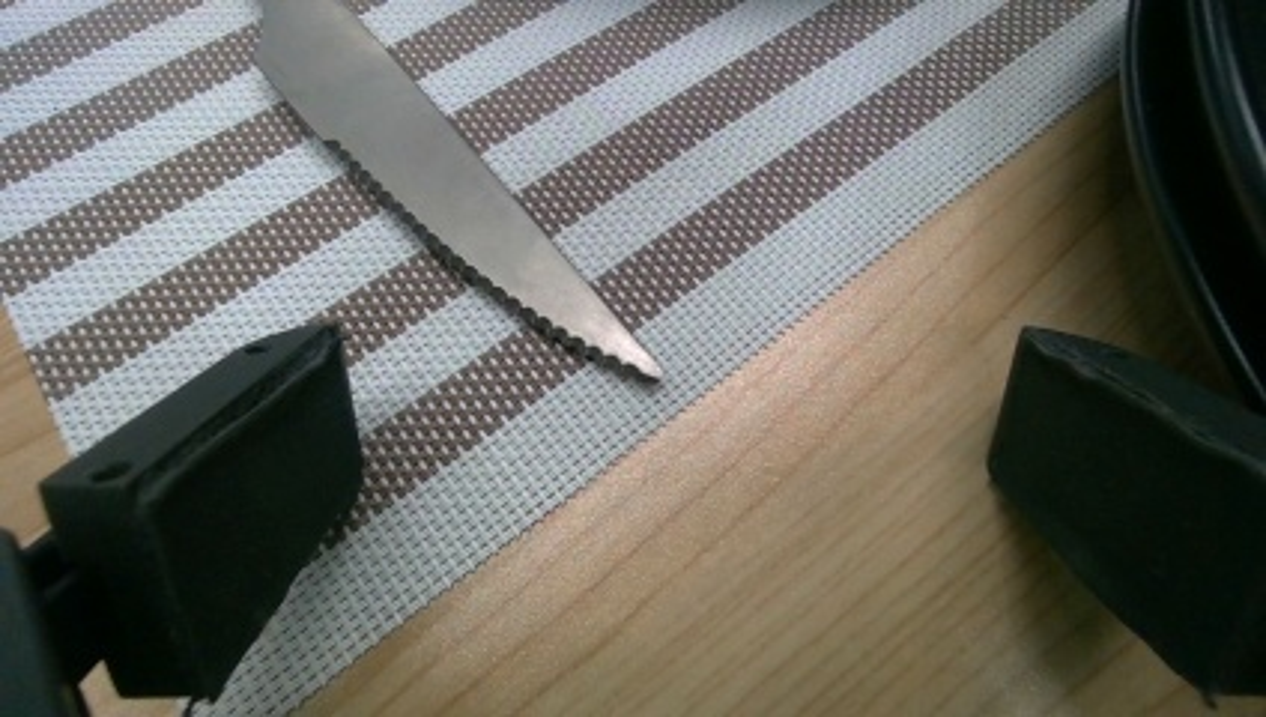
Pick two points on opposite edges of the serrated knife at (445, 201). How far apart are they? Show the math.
Physical size ≈ 1.7 cm
Endpoints: (415, 229), (486, 166)
Size in pixels = √((486 − 415)² + (229 − 166)²) = 95 px
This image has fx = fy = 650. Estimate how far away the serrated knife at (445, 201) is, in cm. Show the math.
Depth = focal length × physical size / size in pixels = 650 × 1.7 / 95 = 11.6 cm
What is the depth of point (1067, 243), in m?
0.111
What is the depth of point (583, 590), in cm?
8.9
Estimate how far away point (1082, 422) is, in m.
0.070
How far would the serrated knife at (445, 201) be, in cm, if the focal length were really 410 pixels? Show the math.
Depth = focal length × physical size / size in pixels = 410 × 1.7 / 95 = 7.3 cm
